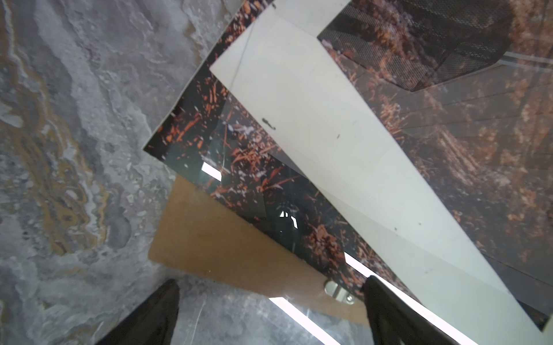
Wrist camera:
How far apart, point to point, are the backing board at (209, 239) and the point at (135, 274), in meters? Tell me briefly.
approx 0.039 m
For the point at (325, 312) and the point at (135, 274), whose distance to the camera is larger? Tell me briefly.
The more distant is the point at (325, 312).
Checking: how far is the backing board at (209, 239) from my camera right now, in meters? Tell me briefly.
Roughly 0.101 m from the viewpoint.
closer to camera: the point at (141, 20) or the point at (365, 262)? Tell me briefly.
The point at (141, 20) is the nearer one.
